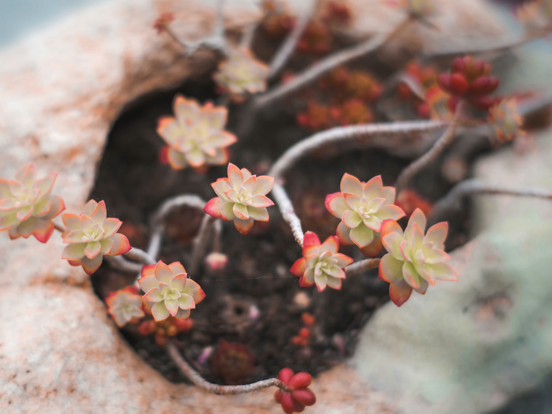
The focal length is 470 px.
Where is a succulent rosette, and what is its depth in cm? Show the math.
Pixel: (414, 257)
Opposite edges: (399, 305), (423, 212)
Apparent size = √((423 − 399)² + (305 − 212)²) = 96 px
Actual size ≈ 3.3 cm
Distance = focal length × actual size ÷ apparent size = 470 × 3.3 ÷ 96 = 16.2 cm
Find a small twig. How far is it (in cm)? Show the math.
Pixel: (348, 134)
Opposite edges: (271, 165), (445, 121)
Apparent size = √((445 − 271)² + (165 − 121)²) = 179 px
Actual size ≈ 8.5 cm
Distance = focal length × actual size ÷ apparent size = 470 × 8.5 ÷ 179 = 22.3 cm
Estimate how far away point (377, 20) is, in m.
0.299
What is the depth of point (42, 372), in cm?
17.6
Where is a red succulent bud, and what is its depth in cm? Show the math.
Pixel: (295, 392)
Opposite edges: (291, 369), (296, 411)
Apparent size = √((296 − 291)² + (411 − 369)²) = 42 px
Actual size ≈ 1.6 cm
Distance = focal length × actual size ÷ apparent size = 470 × 1.6 ÷ 42 = 17.9 cm
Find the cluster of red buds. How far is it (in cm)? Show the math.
Pixel: (469, 83)
Opposite edges: (441, 74), (496, 101)
Apparent size = √((496 − 441)² + (101 − 74)²) = 61 px
Actual size ≈ 2.8 cm
Distance = focal length × actual size ÷ apparent size = 470 × 2.8 ÷ 61 = 21.6 cm
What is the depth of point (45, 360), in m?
0.178
